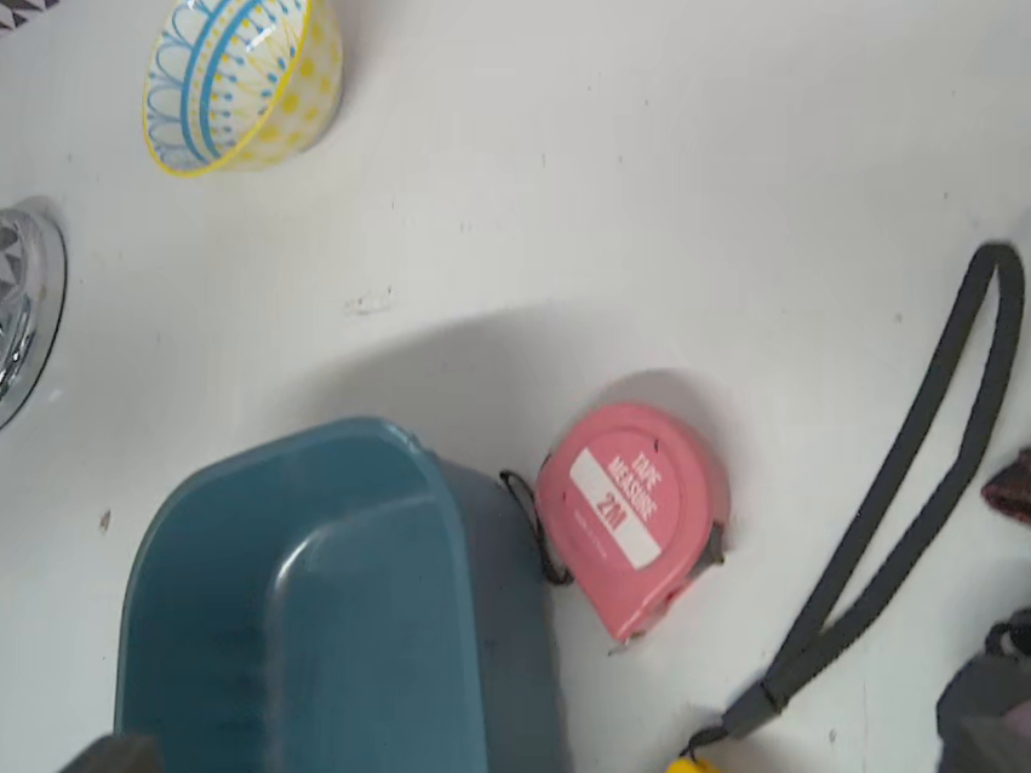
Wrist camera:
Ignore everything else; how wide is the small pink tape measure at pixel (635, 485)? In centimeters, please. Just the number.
5.8
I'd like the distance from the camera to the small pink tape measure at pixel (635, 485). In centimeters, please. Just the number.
25.3
